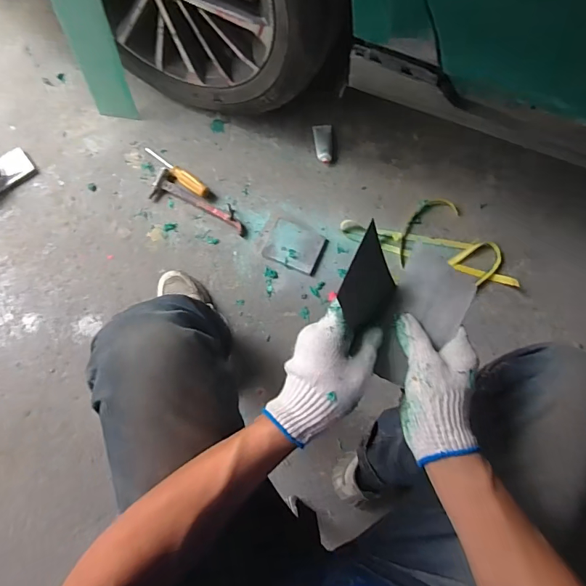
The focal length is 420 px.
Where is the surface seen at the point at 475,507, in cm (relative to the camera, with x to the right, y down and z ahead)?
(15.4, 18.1, 35.2)

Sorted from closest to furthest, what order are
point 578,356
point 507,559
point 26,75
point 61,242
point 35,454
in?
point 507,559 → point 578,356 → point 35,454 → point 61,242 → point 26,75

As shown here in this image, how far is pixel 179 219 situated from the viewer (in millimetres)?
930

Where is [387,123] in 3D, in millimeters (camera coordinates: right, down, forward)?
(217, -388, 958)

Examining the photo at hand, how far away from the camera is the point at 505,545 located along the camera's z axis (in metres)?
0.338

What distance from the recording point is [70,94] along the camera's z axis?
101.4 cm

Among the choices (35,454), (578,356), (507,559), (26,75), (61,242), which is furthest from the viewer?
(26,75)

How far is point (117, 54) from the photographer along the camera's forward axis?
0.858m

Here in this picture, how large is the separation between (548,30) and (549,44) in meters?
0.019

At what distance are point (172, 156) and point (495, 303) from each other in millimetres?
795

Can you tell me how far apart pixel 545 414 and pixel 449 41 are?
26.55 inches

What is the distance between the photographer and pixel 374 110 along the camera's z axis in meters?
0.957

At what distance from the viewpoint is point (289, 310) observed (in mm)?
888

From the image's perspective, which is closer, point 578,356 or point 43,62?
point 578,356

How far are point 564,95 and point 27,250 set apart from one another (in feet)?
3.458

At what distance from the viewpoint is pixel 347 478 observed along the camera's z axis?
763 mm

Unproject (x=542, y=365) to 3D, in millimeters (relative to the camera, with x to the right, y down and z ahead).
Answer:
(280, 82, 470)

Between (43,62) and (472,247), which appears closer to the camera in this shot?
(472,247)

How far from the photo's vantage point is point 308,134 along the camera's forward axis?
100.3cm

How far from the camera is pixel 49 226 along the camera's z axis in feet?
3.037

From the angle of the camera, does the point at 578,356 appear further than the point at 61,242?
No

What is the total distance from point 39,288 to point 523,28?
1020 mm

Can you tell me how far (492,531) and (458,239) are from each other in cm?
69.0
